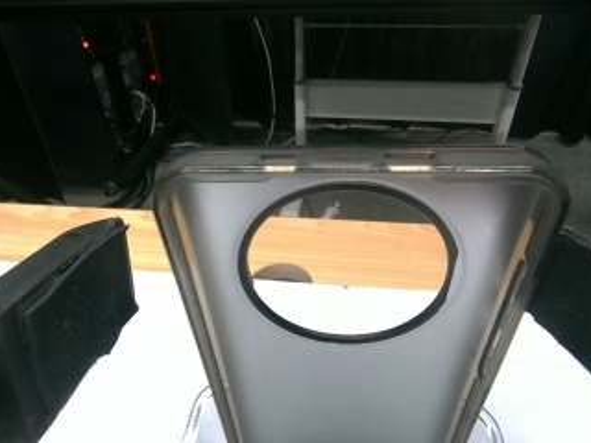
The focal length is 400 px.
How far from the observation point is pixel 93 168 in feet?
4.889

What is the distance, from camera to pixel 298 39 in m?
1.412

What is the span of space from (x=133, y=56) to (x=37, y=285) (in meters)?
1.924

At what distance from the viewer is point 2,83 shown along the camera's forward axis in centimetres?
114.3

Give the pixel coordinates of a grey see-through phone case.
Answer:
[357, 368]

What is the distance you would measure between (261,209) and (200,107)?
1.744m

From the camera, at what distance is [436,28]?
1.463m

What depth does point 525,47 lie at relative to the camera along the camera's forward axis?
130.9 centimetres

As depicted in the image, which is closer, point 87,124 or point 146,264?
point 146,264

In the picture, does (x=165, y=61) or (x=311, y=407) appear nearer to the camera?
(x=311, y=407)

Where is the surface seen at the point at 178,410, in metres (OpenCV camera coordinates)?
(-0.063, 0.102, 0.216)

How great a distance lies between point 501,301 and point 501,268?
11 mm

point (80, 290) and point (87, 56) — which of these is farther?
point (87, 56)

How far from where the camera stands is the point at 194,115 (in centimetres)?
176.1

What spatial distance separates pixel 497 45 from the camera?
1465 millimetres

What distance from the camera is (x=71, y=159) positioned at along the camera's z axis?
4.537 ft

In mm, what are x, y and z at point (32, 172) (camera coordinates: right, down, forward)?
(-878, -164, 1328)

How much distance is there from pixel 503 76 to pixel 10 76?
5.447 feet
